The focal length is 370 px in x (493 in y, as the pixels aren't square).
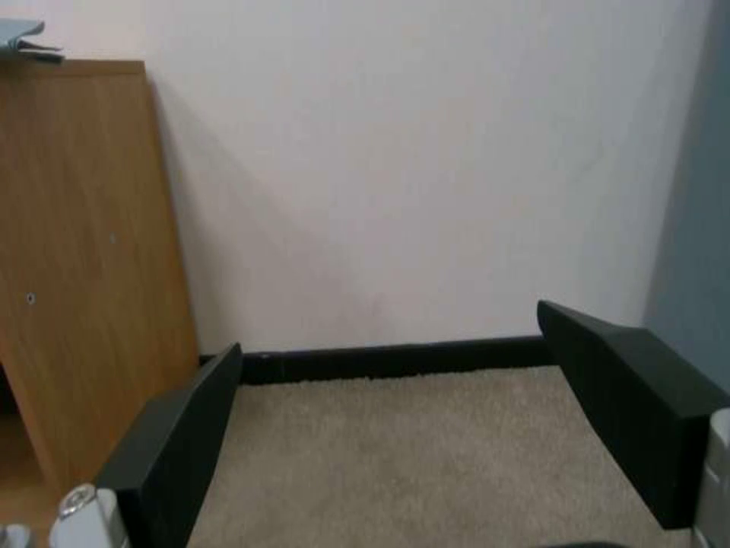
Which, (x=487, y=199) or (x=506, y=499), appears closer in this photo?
(x=506, y=499)

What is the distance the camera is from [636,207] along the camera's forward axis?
2.046 ft

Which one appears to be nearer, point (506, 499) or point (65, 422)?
point (65, 422)

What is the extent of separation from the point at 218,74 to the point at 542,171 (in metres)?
0.520

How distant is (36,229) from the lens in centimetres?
34.6

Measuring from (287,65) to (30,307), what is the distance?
15.04 inches

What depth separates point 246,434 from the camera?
2.025 ft

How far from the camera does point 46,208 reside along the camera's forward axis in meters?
0.357

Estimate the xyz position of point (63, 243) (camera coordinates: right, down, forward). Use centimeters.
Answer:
(-31.3, -2.5, 37.6)

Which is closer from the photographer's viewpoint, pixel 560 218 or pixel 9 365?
pixel 9 365

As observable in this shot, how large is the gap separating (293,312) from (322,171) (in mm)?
199

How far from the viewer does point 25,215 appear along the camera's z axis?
33.5 cm

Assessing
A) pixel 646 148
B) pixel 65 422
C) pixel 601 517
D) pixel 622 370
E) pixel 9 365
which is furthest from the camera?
pixel 646 148

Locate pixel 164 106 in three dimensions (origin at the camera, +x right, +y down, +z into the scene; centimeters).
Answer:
(-30.8, -19.2, 55.8)

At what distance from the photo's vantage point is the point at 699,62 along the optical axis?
0.554m

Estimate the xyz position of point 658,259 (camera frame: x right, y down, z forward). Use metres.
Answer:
(0.513, -0.020, 0.645)

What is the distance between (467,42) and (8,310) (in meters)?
0.583

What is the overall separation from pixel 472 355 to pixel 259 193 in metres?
0.444

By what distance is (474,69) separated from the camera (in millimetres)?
553

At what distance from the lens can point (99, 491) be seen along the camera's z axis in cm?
7.3

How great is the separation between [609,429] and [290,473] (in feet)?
1.767

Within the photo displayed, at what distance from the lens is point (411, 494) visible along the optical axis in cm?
53.0

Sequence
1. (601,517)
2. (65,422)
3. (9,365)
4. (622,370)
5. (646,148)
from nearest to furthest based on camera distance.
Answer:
(622,370) < (9,365) < (65,422) < (601,517) < (646,148)
